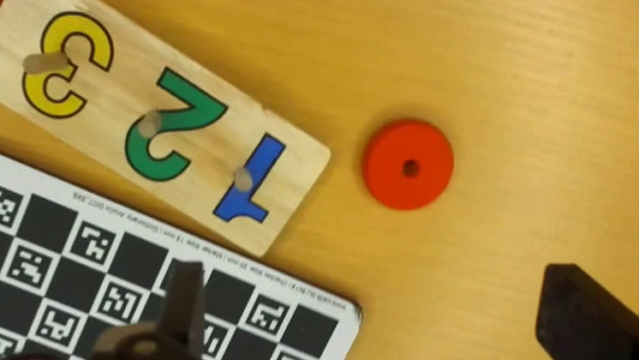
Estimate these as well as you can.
Camera-to-spot at (636, 76) range? Answer in a sentence. -> From the lens, the spot at (636, 76) is about 26.8 cm away.
How far into the scene is the wooden number board at (73, 63), counting from the camera? Answer in a sentence. -> The wooden number board at (73, 63) is at a depth of 22.9 cm.
Guess how far the spot at (573, 81) is from the lens. Answer in a sentence. -> Looking through the camera, the spot at (573, 81) is about 26.5 cm away.
I need to know if the spot at (411, 332) is closer than 40 cm to the camera. Return a boolean. -> True
Tell me the distance between the camera and the spot at (492, 15). Answer in a sentence. -> In camera coordinates, the spot at (492, 15) has a depth of 25.4 cm.
